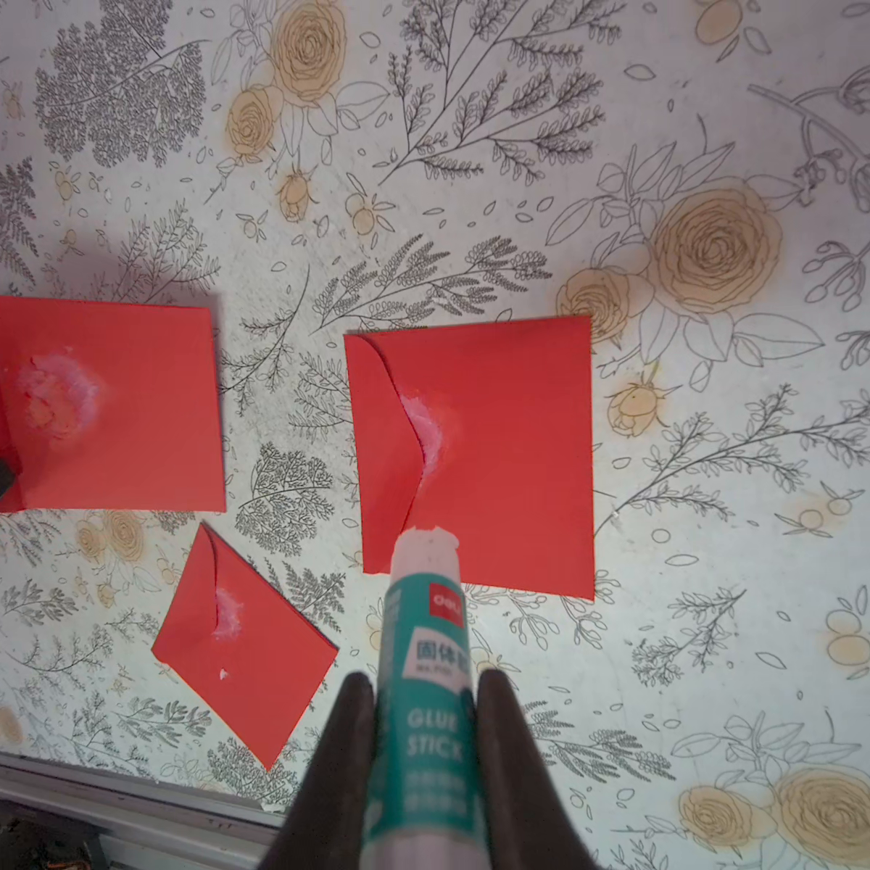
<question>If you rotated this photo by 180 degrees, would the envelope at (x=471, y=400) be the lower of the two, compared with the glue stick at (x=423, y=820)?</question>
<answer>Yes</answer>
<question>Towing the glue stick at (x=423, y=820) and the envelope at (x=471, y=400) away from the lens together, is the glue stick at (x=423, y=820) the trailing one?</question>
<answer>Yes</answer>
